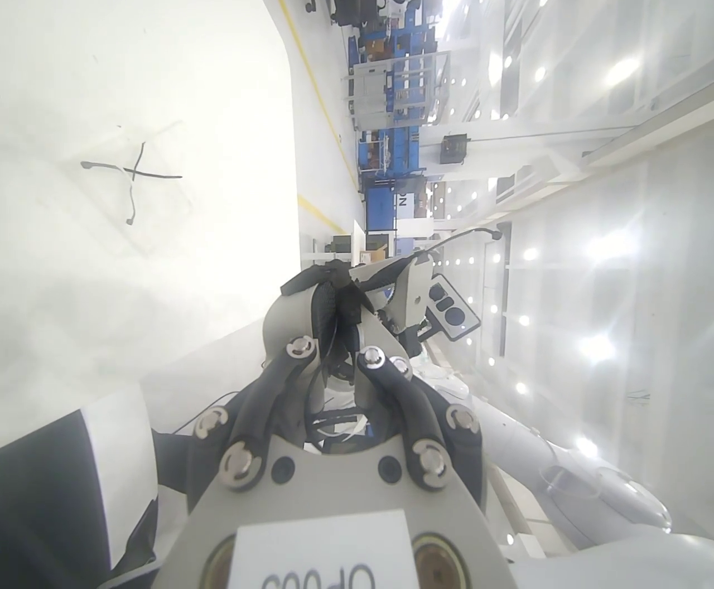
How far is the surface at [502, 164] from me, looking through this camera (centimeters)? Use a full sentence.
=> The z-distance from the camera to the surface at [502, 164] is 498.2 cm.
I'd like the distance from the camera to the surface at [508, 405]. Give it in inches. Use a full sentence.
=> From the viewpoint of this photo, the surface at [508, 405] is 195.2 in away.
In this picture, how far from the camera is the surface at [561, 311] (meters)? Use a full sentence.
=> Looking through the camera, the surface at [561, 311] is about 4.290 m away.
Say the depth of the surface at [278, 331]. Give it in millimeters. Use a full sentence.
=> The range from the camera to the surface at [278, 331] is 108 mm.
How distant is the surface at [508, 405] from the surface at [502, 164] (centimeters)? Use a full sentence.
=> As the crow flies, the surface at [502, 164] to the surface at [508, 405] is 481.5 cm.
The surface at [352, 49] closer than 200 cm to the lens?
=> No
